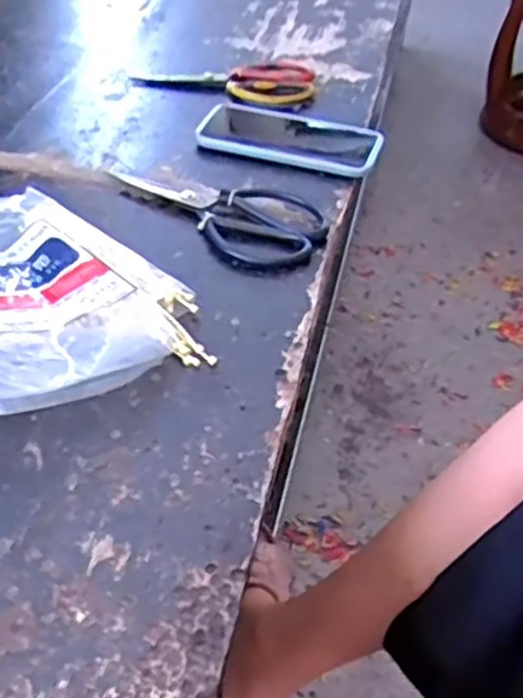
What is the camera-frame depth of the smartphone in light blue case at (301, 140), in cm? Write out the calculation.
Edge pixels: (199, 123), (378, 157)
True span parallel to the image plane ≈ 17.2 cm
Span in the image = √((378 − 199)² + (157 − 123)²) = 182 px
Focal length ≈ 760 px
Distance from the camera = focal length × true span / span in the image = 760 × 17.2 / 182 = 71.8 cm
